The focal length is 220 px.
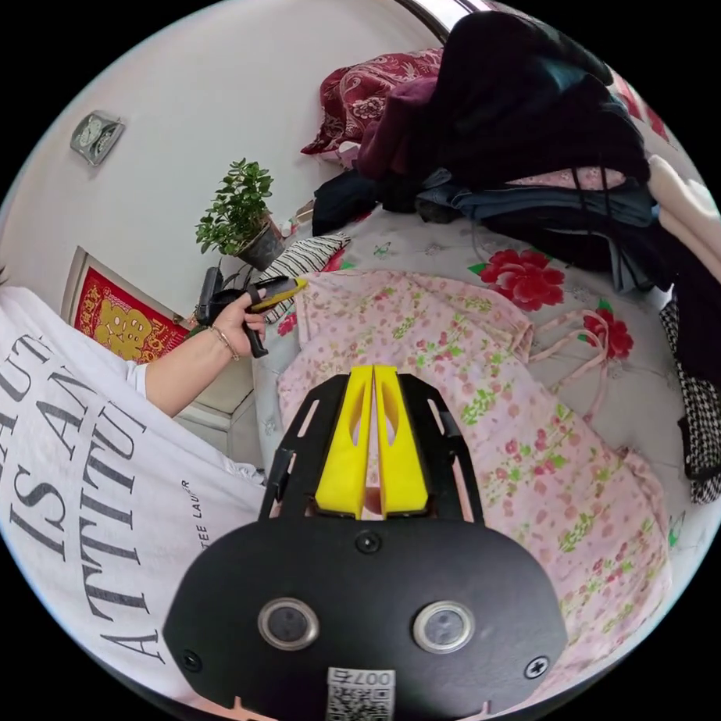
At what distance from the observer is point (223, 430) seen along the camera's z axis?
209.9cm

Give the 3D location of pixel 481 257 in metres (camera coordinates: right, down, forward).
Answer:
(0.221, -0.192, 0.343)

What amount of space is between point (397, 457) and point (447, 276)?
1.238 ft

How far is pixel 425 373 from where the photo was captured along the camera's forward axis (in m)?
0.284

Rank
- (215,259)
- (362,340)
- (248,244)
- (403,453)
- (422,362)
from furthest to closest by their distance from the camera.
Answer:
(215,259) > (248,244) > (362,340) > (422,362) > (403,453)

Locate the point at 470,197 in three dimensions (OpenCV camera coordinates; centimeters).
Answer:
(19.3, -29.2, 29.8)

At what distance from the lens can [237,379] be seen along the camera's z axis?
1.907 m

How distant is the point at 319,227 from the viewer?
74.8 cm

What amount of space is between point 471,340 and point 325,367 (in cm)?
23.6

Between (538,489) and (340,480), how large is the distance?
23.1 cm

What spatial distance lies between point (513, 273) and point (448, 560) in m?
0.397

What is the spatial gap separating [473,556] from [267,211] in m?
1.076

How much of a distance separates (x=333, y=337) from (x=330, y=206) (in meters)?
0.616

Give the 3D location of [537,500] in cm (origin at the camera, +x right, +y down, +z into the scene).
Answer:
(18.2, 14.0, 15.0)

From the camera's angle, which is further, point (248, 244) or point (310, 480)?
point (248, 244)

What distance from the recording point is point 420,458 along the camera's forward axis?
0.068 m

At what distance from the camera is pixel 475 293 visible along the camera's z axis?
0.302 m

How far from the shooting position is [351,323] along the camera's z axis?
40.3 centimetres

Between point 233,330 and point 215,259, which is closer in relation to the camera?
point 233,330

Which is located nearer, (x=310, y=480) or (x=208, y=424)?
(x=310, y=480)

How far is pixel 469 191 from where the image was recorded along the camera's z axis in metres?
0.294

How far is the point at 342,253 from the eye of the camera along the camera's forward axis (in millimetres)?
604

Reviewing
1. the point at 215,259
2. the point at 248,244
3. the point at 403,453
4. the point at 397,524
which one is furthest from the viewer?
the point at 215,259
